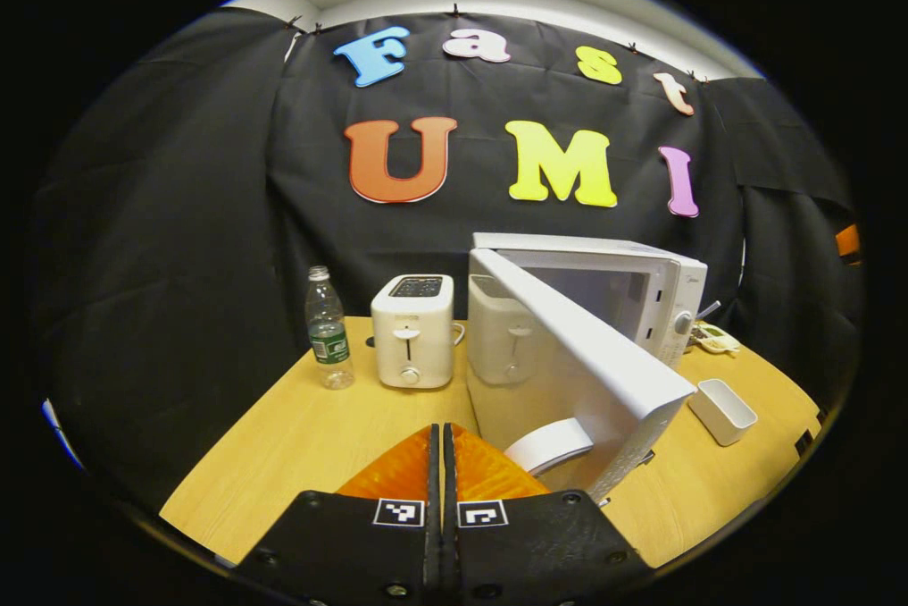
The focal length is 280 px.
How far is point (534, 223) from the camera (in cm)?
78.7
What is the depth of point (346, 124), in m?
0.658
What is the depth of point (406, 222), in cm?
76.0
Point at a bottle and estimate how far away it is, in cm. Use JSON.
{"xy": [323, 305], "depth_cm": 41.0}
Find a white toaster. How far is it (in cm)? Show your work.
Pixel: (411, 307)
Endpoints: (373, 332), (451, 331)
Apparent span = √((451 − 373)² + (332 − 331)²) = 78 px
Physical span ≈ 12.0 cm
Depth = focal length × physical span / apparent span = 280 × 12.0 / 78 = 43.1 cm
